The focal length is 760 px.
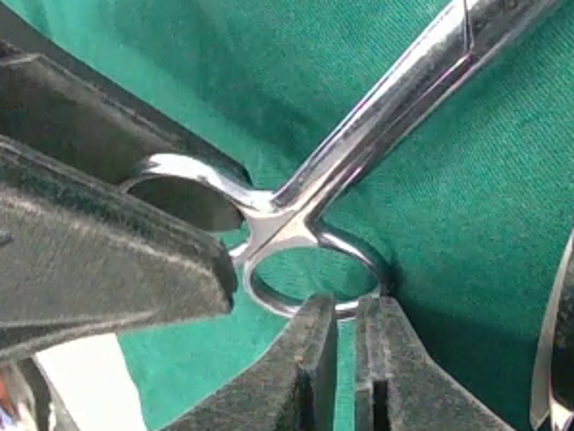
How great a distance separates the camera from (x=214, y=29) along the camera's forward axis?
0.569 feet

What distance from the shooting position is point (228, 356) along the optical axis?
216 millimetres

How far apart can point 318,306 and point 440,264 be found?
23mm

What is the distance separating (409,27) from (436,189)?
2.7cm

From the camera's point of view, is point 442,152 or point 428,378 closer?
point 428,378

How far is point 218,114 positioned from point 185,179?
4.1 centimetres

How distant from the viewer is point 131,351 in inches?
10.89

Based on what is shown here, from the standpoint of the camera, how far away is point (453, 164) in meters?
0.123

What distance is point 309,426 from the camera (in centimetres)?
9.4

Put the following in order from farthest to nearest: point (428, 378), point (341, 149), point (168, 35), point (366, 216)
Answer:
point (168, 35)
point (366, 216)
point (341, 149)
point (428, 378)

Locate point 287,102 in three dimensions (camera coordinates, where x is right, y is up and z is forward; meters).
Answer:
(0.001, 0.023, 0.157)

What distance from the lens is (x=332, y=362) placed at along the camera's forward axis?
0.132m

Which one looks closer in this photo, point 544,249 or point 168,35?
point 544,249

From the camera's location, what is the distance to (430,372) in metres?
0.098

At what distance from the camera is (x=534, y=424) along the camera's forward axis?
0.123 m

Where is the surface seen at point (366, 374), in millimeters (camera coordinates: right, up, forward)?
(11, -22, 103)

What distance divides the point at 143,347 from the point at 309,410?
18.1 cm

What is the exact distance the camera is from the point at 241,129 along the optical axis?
17.6 cm

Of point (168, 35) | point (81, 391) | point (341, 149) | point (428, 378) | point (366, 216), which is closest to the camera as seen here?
point (428, 378)

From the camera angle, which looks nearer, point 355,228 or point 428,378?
point 428,378

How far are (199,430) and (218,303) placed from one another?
47mm

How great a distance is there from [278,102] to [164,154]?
0.029 meters

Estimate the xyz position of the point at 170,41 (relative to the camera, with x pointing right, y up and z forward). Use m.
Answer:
(-0.028, 0.043, 0.192)
